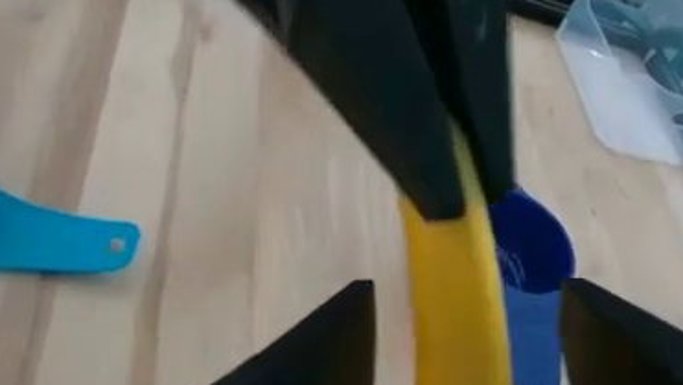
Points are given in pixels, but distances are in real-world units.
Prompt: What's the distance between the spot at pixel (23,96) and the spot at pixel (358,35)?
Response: 0.335 m

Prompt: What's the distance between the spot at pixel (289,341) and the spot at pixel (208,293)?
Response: 0.247 m

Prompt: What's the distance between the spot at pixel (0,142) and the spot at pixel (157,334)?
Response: 0.135 m

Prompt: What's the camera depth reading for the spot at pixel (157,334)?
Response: 0.297 m

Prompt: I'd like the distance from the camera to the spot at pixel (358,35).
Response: 0.073 m

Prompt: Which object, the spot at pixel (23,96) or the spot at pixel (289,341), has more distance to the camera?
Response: the spot at pixel (23,96)

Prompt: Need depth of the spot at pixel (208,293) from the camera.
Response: 0.318 m

